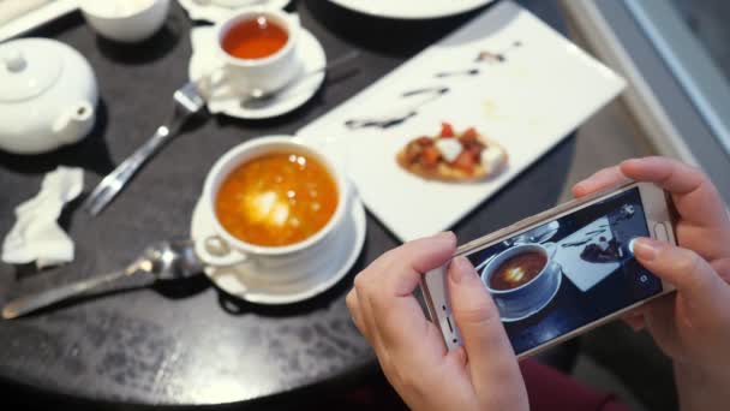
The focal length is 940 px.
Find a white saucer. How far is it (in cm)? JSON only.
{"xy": [293, 275], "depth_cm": 88.4}
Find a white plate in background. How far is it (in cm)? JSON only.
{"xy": [276, 105], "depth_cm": 102.1}
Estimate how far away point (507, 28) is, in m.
1.087
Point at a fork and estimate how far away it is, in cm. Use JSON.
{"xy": [147, 149], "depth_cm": 98.5}
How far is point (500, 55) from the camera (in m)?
1.066
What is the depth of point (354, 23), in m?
1.098
